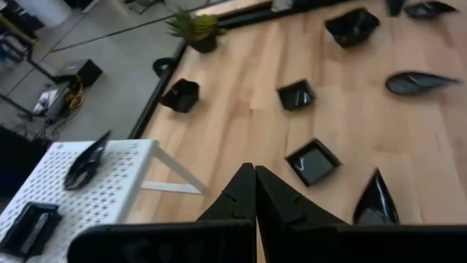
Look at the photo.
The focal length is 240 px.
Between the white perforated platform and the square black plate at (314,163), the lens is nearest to the white perforated platform.
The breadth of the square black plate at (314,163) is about 6.1 cm.
